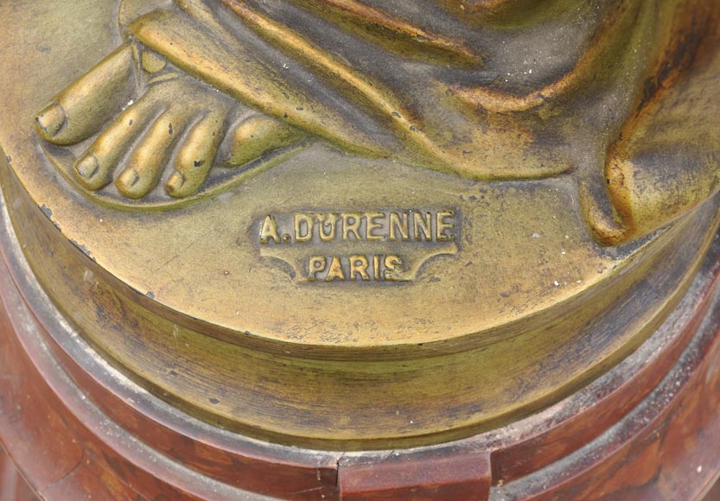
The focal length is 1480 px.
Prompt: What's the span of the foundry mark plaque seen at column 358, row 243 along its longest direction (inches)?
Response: Approx. 2 inches

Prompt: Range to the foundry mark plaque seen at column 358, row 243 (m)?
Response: Approx. 0.37 meters

